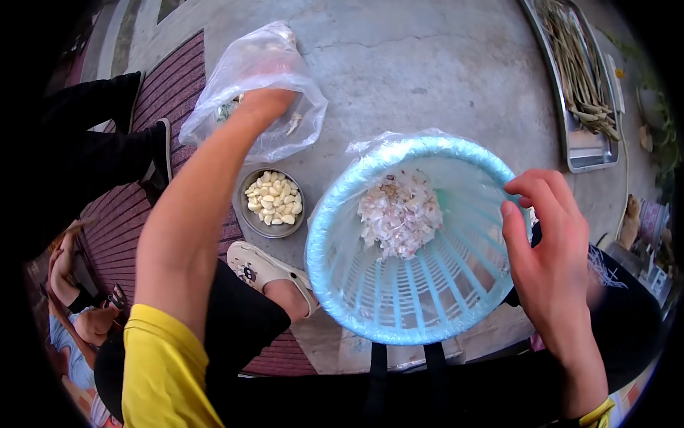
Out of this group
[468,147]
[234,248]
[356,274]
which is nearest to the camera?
[468,147]

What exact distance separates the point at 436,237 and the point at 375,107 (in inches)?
10.35

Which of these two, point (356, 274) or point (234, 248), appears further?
point (234, 248)

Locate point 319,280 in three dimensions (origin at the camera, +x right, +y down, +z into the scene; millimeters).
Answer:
(-36, 64, 217)

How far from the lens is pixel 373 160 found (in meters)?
0.167

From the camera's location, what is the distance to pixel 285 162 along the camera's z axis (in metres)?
0.411

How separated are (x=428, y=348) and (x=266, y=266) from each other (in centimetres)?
36.1

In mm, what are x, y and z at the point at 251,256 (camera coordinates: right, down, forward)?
(-227, 83, 438)

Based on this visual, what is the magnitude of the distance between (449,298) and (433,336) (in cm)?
6.4

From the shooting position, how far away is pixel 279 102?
26.9 cm

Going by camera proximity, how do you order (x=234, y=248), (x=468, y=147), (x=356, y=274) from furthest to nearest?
1. (x=234, y=248)
2. (x=356, y=274)
3. (x=468, y=147)

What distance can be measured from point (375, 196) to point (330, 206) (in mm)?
142

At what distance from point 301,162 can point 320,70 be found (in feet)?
0.612

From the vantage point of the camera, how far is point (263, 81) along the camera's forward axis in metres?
0.208

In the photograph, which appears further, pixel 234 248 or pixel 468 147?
pixel 234 248

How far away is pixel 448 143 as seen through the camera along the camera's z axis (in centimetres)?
16.3

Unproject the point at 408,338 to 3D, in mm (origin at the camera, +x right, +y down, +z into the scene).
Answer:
(70, 155, 248)

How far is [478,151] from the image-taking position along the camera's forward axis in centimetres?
16.3

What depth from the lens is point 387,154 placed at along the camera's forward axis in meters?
0.169

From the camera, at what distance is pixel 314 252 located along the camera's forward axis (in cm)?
20.4

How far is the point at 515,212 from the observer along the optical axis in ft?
0.453

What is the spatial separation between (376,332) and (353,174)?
0.194 meters
